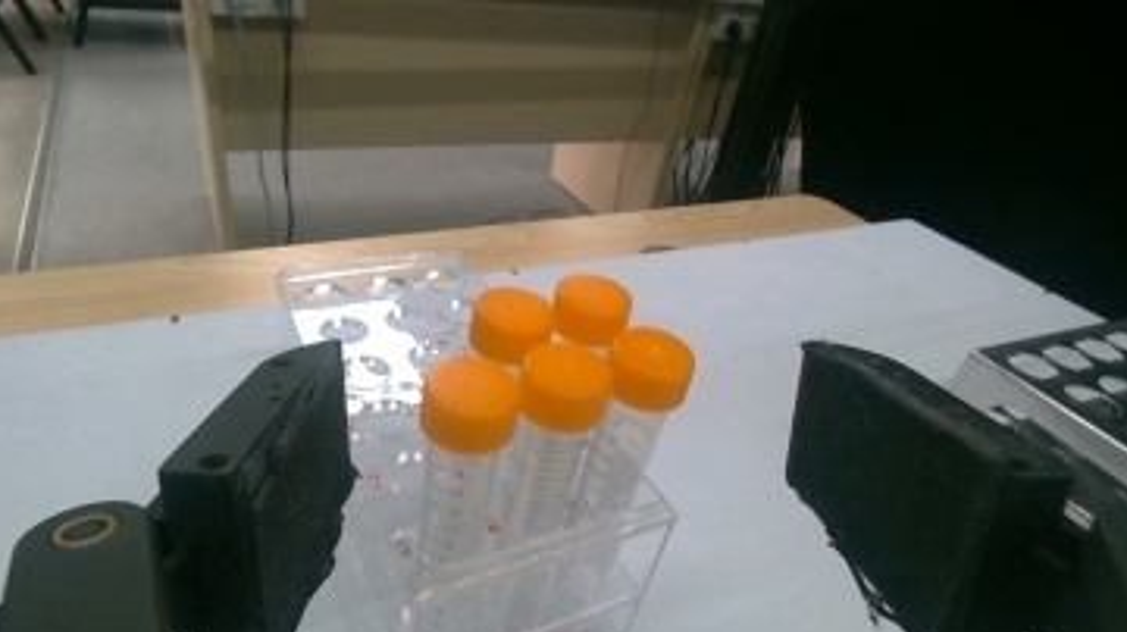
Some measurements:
Seen from the camera, the orange-capped graduated tube at (590, 301) lies at a depth of 17.5 centimetres.
The orange cap at (471, 389) is roughly 1.9 centimetres across.
Measured from the camera, the orange cap at (471, 389) is 14.2 centimetres away.
